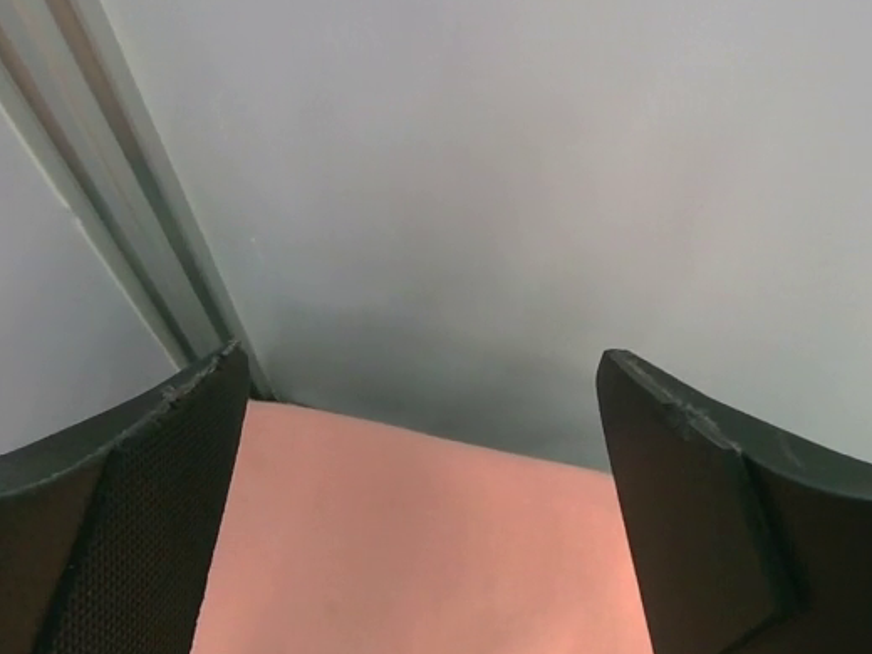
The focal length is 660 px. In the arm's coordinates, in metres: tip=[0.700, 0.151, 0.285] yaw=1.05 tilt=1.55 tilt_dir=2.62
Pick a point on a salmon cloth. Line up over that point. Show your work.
Salmon cloth: at (426, 547)
Spot straight below the gripper: (430, 539)
Offset right in the image ≈ -0.002 m
Offset up in the image ≈ -0.003 m
Image right, in the arm's axes = (cos(yaw), sin(yaw)) = (cos(1.05), sin(1.05)) = (0.498, 0.867)
Image up, in the arm's axes = (-sin(yaw), cos(yaw)) = (-0.867, 0.498)
Move = offset right × image right + offset up × image up = -0.002 × (0.498, 0.867) + (-0.003) × (-0.867, 0.498) = (0.002, -0.003) m
New position = tip + move = (0.700, 0.151) + (0.002, -0.003) = (0.702, 0.148) m
Distance to move = √(0.002² + (-0.003)²) = 0.004 m
Lined up before moving (within 0.02 m)? 0.004 < 0.02, so yes
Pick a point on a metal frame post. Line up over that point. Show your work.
Metal frame post: at (91, 165)
Spot straight below the gripper: (430, 539)
Offset right in the image ≈ -0.119 m
Offset up in the image ≈ 0.098 m
Image right, in the arm's axes = (cos(yaw), sin(yaw)) = (cos(1.05), sin(1.05)) = (0.498, 0.867)
Image up, in the arm's axes = (-sin(yaw), cos(yaw)) = (-0.867, 0.498)
Move = offset right × image right + offset up × image up = -0.119 × (0.498, 0.867) + 0.098 × (-0.867, 0.498) = (-0.144, -0.054) m
New position = tip + move = (0.700, 0.151) + (-0.144, -0.054) = (0.556, 0.097) m
Distance to move = √((-0.144)² + (-0.054)²) = 0.154 m
Lined up before moving (within 0.02 m)? 0.154 ≥ 0.02, so no
